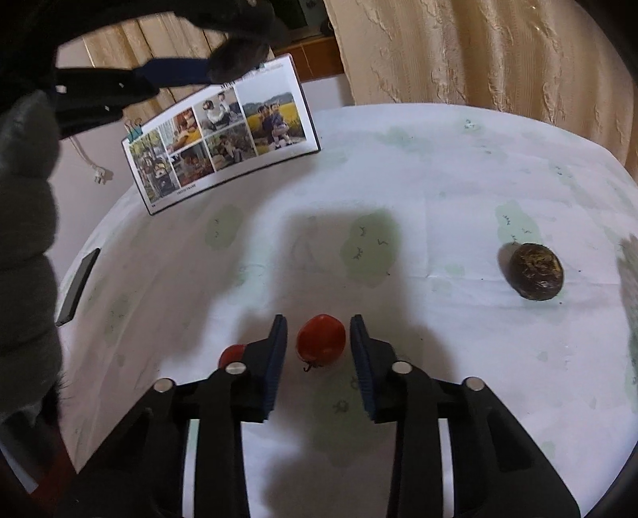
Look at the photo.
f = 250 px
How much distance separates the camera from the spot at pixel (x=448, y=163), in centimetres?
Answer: 21.7 centimetres
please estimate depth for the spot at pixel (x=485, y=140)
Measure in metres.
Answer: 0.232 metres
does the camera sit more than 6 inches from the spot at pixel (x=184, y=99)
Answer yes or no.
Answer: yes
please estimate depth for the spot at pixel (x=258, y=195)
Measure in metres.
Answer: 0.267 metres
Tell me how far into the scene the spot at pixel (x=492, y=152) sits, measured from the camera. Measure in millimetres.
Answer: 213 millimetres
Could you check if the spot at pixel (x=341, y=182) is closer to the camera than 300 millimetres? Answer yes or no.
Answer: yes
